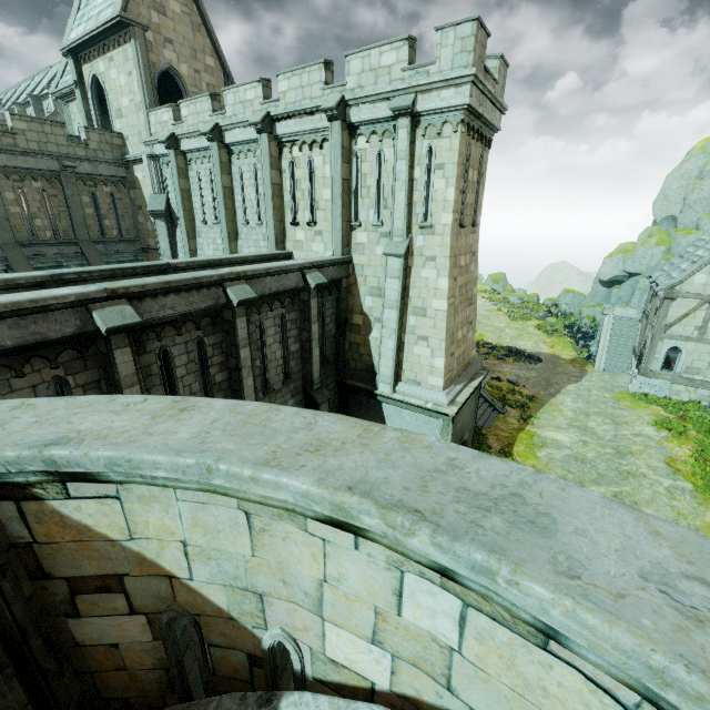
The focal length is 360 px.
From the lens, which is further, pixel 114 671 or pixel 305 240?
pixel 305 240

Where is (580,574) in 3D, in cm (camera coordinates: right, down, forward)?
(97, 94, 153)

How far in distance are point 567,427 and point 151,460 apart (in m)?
24.2

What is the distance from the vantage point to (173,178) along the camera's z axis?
60.2ft

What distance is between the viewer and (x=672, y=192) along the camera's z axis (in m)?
35.5

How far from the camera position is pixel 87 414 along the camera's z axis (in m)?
2.75

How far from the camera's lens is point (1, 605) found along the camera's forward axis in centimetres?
256

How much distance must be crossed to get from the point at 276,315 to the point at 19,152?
16.4 meters

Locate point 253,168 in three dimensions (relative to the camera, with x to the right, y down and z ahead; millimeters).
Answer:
(-4562, -8400, 15953)

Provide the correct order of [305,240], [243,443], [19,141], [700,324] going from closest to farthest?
1. [243,443]
2. [305,240]
3. [19,141]
4. [700,324]

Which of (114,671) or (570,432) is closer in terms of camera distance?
(114,671)

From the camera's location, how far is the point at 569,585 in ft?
4.85

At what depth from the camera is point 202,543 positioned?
269 centimetres

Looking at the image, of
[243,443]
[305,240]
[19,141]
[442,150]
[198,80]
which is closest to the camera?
[243,443]

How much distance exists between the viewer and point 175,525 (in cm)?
267

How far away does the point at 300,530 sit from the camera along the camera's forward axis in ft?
7.79

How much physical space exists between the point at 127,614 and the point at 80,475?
1501 millimetres

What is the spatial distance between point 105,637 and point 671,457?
79.1ft

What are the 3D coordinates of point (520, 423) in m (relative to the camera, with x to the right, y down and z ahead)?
(10.29, 4.23, 22.03)

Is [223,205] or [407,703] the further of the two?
[223,205]

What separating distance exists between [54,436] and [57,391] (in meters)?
9.47

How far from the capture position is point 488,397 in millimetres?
23672

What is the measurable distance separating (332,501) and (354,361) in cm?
1354
